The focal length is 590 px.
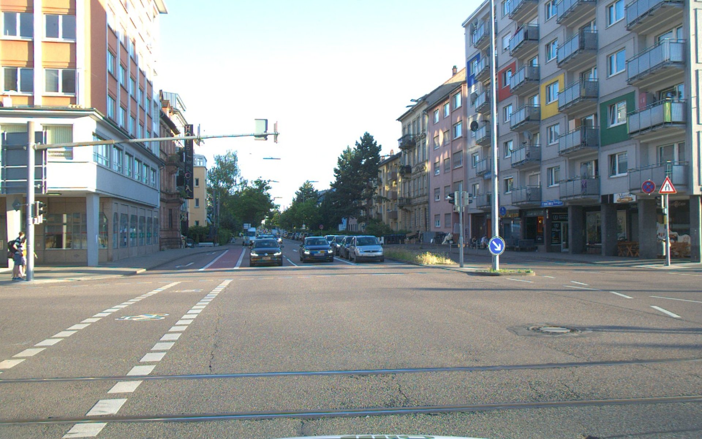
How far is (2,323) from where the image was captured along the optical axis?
956cm

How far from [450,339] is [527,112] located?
125ft

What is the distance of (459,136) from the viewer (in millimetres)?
58475

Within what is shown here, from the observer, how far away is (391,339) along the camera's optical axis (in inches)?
305

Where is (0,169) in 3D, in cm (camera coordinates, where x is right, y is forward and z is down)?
(-1874, 3104, -230)

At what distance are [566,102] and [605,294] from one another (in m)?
29.2

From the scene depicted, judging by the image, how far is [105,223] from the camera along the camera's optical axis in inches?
1504

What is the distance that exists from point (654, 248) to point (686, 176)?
12.6ft

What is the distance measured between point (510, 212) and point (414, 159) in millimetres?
29460

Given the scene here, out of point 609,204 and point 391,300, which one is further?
point 609,204

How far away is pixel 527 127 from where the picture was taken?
45.7 metres

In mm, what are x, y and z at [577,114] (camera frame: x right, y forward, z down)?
(14560, 38902, -6387)

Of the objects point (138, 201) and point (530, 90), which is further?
point (138, 201)

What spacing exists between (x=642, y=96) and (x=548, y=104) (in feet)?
33.2

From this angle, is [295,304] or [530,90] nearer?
[295,304]

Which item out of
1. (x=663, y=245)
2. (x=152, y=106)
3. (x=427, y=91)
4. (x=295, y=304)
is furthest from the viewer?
(x=427, y=91)

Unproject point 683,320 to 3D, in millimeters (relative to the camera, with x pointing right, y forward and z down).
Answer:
(4965, 8961, 1506)

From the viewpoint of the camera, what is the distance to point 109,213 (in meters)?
38.4

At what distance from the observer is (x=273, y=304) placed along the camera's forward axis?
11010mm

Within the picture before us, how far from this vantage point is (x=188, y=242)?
2604 inches

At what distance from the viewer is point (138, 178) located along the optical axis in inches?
1847

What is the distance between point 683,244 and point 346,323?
99.8 ft

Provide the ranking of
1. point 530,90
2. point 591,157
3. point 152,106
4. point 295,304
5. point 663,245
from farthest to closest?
point 152,106 → point 530,90 → point 591,157 → point 663,245 → point 295,304
